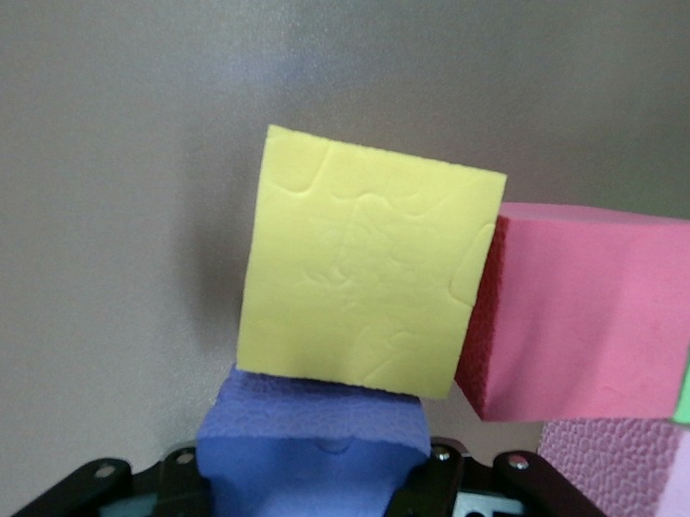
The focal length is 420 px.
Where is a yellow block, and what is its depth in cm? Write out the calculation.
Location: (372, 237)
Edges: (339, 382), (387, 152)
Apparent span = sqrt((387 - 339)^2 + (382 - 152)^2) = 235 px
Physical span ≈ 5.9 cm
Distance = focal length * physical span / apparent span = 420 * 5.9 / 235 = 10.5 cm
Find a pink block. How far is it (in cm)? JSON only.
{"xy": [578, 333], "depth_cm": 11.4}
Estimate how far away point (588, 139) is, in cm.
16.3
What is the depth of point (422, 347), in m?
0.107
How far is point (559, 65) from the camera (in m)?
0.156
